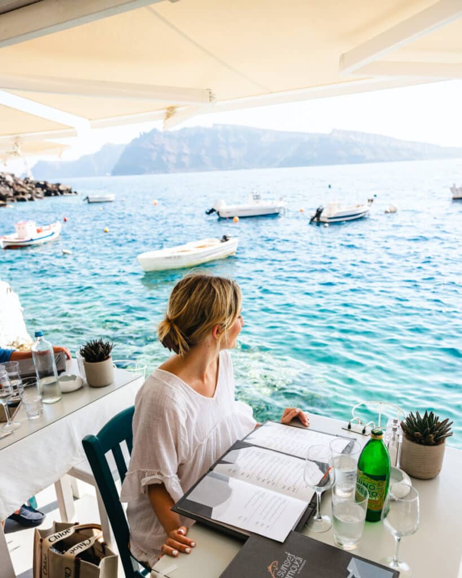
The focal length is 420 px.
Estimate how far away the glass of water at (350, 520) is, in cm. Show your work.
Edges: (354, 482), (351, 551)
True size ≈ 13.8 cm
Size in the image = √((354 − 351)² + (551 − 482)²) = 69 px
Depth = focal length × true size ÷ size in the image = 420 × 13.8 ÷ 69 = 84.0 cm
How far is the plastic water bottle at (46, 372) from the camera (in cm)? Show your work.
Edges: (39, 331), (51, 403)
True size ≈ 29.9 cm
Size in the image = √((51 − 39)² + (403 − 331)²) = 73 px
Depth = focal length × true size ÷ size in the image = 420 × 29.9 ÷ 73 = 172.0 cm
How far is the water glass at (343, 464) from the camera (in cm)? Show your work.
Edges: (342, 438), (346, 497)
True size ≈ 13.7 cm
Size in the image = √((346 − 342)² + (497 − 438)²) = 59 px
Depth = focal length × true size ÷ size in the image = 420 × 13.7 ÷ 59 = 97.5 cm
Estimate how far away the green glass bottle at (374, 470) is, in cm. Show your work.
Edges: (375, 428), (372, 522)
True size ≈ 20.4 cm
Size in the image = √((375 − 372)² + (522 − 428)²) = 94 px
Depth = focal length × true size ÷ size in the image = 420 × 20.4 ÷ 94 = 91.1 cm
